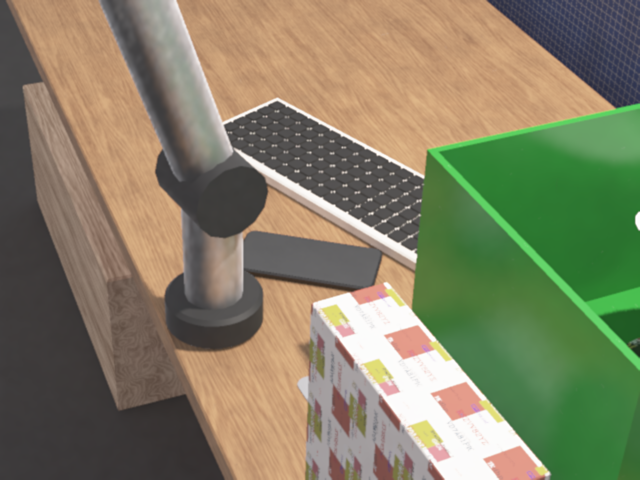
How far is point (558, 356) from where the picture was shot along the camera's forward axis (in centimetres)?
87.3

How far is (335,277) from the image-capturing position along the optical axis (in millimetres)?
1200

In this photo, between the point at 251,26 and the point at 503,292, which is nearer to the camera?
the point at 503,292

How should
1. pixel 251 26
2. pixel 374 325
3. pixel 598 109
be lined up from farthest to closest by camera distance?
pixel 251 26 → pixel 598 109 → pixel 374 325

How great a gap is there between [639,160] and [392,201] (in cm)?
29.6

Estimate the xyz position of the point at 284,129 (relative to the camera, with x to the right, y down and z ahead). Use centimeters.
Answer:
(-4.2, -13.1, 141.6)

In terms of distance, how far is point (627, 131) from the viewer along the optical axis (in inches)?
42.35

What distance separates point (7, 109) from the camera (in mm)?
3142

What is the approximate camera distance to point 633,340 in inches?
44.94

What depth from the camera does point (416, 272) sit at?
107.0 cm

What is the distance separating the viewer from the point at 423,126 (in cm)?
146.5

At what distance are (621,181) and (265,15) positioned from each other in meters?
0.745

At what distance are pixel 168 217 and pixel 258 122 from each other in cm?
20.1

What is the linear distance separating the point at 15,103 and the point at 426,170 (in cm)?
236.1

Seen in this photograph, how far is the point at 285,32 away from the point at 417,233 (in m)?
0.522

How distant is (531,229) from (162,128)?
35.2 cm

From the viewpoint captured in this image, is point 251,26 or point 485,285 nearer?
point 485,285

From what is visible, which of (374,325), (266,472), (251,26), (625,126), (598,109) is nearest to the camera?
(374,325)

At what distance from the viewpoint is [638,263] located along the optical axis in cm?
118.8

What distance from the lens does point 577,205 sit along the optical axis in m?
1.103

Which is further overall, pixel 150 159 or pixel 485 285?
pixel 150 159

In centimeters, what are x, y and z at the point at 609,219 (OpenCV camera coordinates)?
(27.5, -1.9, 113.3)

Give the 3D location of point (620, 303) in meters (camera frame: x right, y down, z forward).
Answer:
(0.299, 0.063, 1.187)
